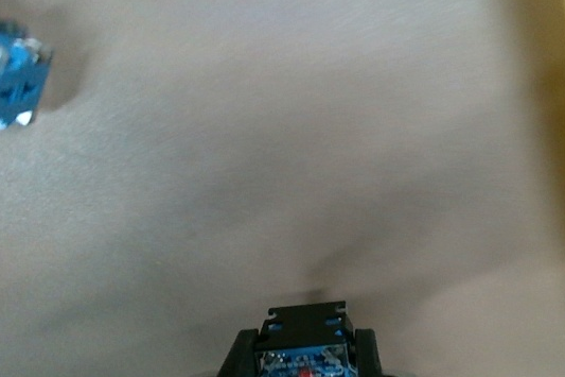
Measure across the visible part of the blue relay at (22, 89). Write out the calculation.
Real size ≈ 3.6 cm
Endpoints: (22, 27), (22, 124)
Size in pixels = 124 - 27 = 97 px
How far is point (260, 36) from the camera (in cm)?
15.2
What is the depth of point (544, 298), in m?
0.191
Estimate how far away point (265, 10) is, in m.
0.149
